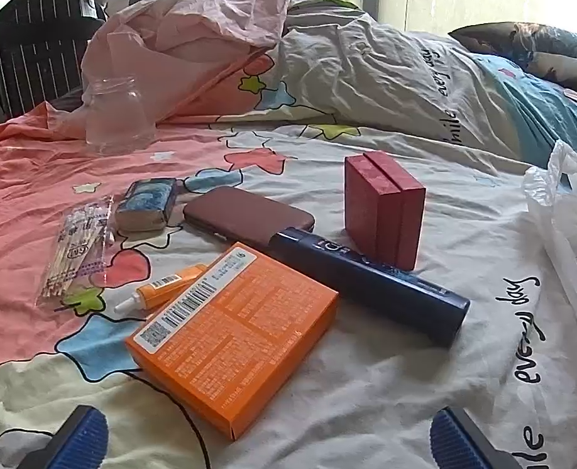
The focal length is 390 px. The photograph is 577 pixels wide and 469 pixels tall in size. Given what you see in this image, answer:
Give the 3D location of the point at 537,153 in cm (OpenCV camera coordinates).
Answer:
(39.1, -14.6, 51.4)

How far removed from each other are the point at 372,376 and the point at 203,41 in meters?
0.549

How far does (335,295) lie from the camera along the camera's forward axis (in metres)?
0.220

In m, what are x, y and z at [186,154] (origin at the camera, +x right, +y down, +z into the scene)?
(-0.119, -0.098, 0.446)

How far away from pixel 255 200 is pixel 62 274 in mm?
172

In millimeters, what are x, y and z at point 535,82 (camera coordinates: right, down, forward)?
(458, -306, 579)

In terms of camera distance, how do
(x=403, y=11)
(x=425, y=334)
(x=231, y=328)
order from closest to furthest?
(x=231, y=328), (x=425, y=334), (x=403, y=11)

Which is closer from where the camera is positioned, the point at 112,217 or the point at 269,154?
the point at 112,217

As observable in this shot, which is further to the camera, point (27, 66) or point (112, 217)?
point (27, 66)

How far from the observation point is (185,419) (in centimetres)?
17.8

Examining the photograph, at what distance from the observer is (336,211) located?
352 millimetres

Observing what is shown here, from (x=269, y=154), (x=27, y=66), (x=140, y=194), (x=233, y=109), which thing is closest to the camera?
(x=140, y=194)

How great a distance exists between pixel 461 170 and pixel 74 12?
0.948m

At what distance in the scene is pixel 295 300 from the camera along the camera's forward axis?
0.705ft

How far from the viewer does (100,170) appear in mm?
418

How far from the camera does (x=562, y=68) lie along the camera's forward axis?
25.12 inches

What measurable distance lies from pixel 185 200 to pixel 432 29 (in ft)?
4.232

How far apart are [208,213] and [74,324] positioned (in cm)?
14.2

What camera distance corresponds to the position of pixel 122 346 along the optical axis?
8.44 inches

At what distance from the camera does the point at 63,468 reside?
7.0 centimetres

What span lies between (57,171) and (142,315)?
0.986 feet

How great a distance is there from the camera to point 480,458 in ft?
0.244

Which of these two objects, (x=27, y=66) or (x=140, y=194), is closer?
(x=140, y=194)
